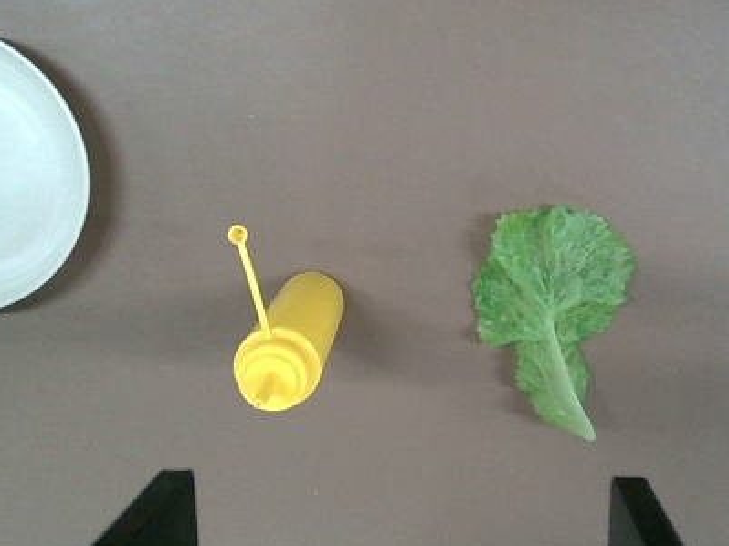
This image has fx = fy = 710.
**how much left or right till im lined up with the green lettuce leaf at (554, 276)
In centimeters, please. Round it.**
9 to the right

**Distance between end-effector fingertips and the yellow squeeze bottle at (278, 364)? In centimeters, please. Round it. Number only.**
23

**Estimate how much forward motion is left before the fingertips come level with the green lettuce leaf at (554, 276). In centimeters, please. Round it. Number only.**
35

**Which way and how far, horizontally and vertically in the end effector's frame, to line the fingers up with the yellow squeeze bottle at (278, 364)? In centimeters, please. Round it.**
8 to the left, 3 down

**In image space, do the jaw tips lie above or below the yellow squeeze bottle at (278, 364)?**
below

